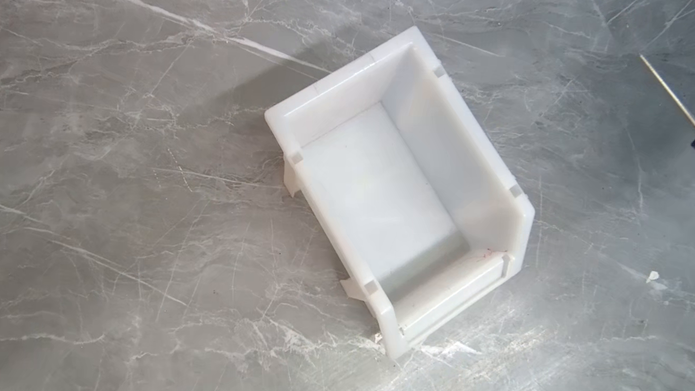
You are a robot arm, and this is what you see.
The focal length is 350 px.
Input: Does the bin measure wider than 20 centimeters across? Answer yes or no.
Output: No.
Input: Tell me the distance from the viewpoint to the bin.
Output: Around 23.3 centimeters.
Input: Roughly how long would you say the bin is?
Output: Around 18.6 centimeters.
